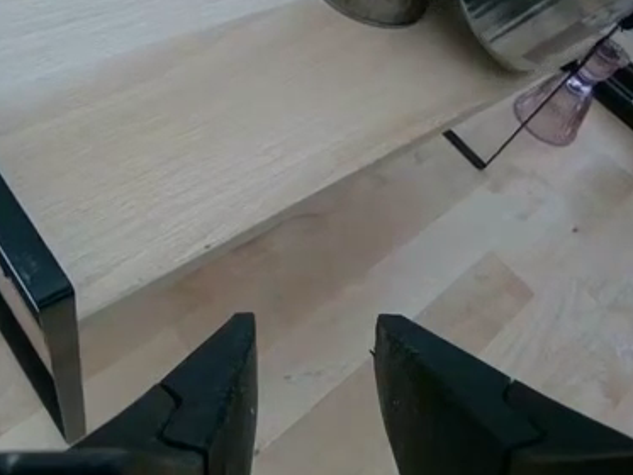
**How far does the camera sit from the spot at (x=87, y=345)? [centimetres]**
The spot at (x=87, y=345) sits about 31.7 centimetres away.

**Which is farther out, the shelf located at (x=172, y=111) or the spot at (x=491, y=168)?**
The spot at (x=491, y=168) is the more distant one.

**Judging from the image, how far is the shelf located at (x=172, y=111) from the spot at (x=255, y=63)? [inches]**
2.2 inches

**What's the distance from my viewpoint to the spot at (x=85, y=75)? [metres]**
I'd say 0.233 metres.

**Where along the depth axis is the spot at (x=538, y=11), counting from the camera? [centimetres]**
Close to 29.8 centimetres.

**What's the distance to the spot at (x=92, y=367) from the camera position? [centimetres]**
About 31.1 centimetres.

